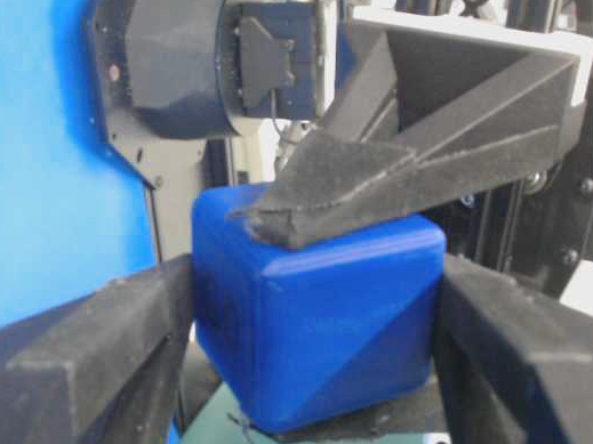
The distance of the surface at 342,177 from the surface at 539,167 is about two inches.
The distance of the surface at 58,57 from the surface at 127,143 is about three inches.
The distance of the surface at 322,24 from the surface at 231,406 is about sixteen inches.
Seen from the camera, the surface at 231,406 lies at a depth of twenty-nine inches.
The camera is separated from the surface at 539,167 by seven inches.
